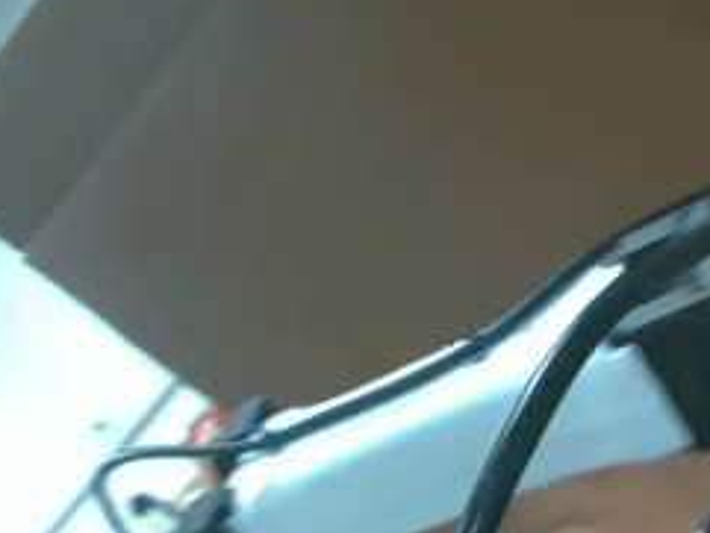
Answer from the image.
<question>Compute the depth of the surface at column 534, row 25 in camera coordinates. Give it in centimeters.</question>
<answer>99.6 cm</answer>
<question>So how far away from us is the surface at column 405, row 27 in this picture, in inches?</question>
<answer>39.5 in</answer>
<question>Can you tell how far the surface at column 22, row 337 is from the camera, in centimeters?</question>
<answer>258.9 cm</answer>
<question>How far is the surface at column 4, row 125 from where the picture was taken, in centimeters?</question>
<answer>105.2 cm</answer>
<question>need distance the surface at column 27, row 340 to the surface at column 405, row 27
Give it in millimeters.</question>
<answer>1878 mm</answer>
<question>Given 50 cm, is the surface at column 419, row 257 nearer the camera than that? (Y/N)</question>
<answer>N</answer>
